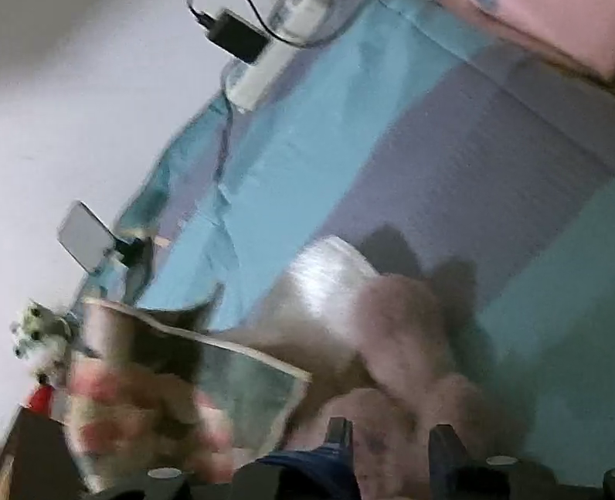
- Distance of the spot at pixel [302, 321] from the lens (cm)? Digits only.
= 26.9
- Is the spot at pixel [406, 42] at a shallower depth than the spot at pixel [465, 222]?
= No.
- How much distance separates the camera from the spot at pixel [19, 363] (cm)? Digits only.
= 91.4
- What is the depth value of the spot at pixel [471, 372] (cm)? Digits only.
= 22.3
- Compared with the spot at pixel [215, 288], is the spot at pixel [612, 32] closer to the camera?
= Yes.
